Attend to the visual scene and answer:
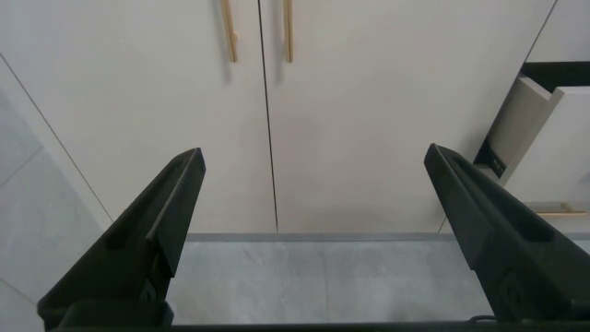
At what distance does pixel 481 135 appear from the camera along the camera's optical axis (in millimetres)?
495

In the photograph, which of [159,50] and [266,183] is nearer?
[159,50]

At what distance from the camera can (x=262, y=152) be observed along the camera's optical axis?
1.700ft

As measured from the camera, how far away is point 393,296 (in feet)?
2.229

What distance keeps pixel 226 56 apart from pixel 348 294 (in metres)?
0.563

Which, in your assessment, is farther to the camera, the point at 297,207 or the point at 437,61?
the point at 297,207

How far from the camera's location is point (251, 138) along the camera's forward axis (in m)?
0.500

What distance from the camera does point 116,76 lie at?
0.438 m

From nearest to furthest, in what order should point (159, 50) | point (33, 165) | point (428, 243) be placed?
point (159, 50) → point (33, 165) → point (428, 243)

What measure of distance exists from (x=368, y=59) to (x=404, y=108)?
100 mm

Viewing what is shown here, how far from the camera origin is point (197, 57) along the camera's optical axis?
0.415m

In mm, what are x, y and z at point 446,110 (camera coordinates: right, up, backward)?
(234, 91, -459)

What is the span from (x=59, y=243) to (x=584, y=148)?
3.215ft

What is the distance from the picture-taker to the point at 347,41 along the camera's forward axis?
395 mm

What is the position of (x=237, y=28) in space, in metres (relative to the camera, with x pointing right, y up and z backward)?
(-0.075, 0.184, -0.388)

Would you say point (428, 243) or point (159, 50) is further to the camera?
point (428, 243)

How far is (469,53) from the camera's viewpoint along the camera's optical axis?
40.4cm

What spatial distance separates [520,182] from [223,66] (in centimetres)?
56.4

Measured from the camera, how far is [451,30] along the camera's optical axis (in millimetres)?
386

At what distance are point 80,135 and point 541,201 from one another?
871 millimetres

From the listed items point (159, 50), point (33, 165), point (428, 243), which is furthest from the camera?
point (428, 243)

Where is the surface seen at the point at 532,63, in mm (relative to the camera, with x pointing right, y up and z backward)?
(351, 157, -437)

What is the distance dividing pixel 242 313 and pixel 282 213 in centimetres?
24.7
